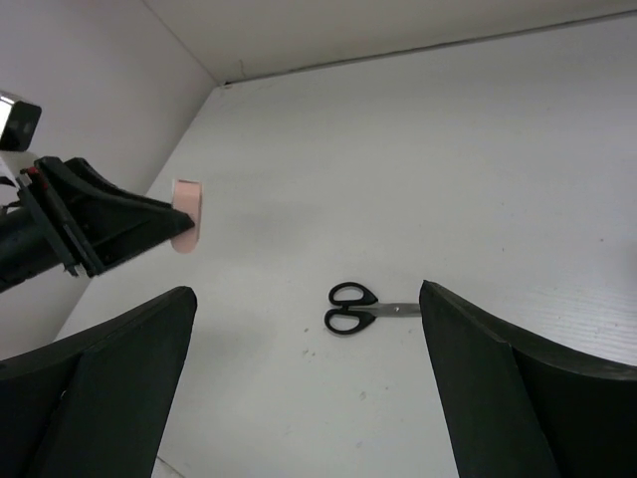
Query: The point at <435, 441> and the point at <168, 450>: distance? Use meters. Digits only.
Result: 0.332
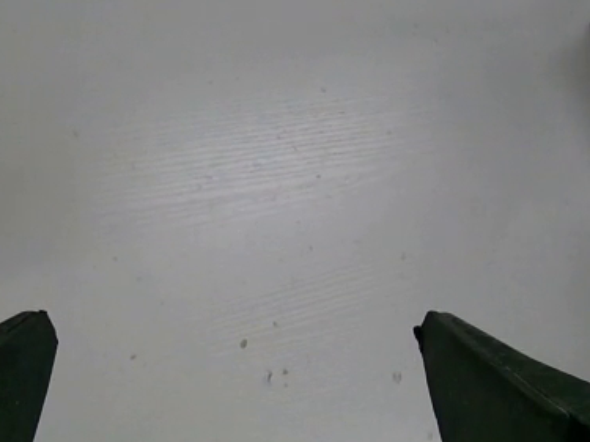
Query: The point at <65, 372> and the point at <41, 203>: distance? Use meters. Digits only.
Result: 0.105
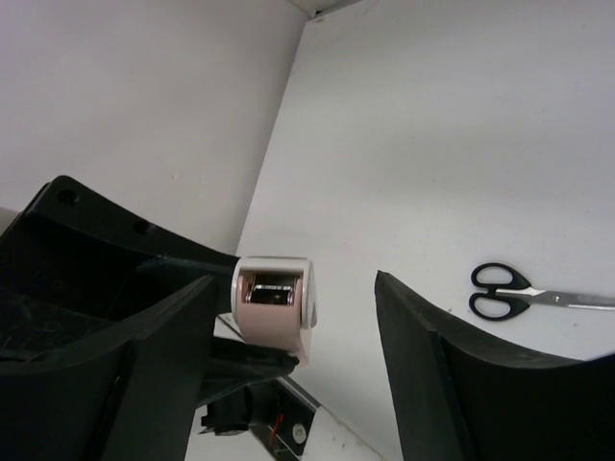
Query: The point at <140, 41> and the point at <90, 84>: distance? Use meters. Digits only.
Result: 0.125
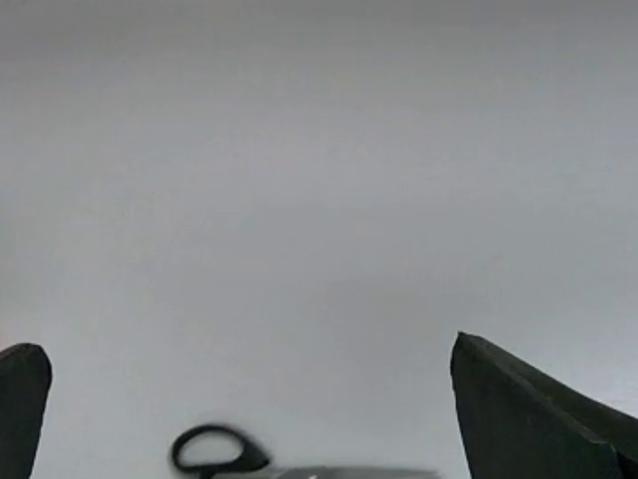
Query: The point at <401, 360> and the point at <619, 181>: distance? Use meters. Digits only.
Result: 0.167
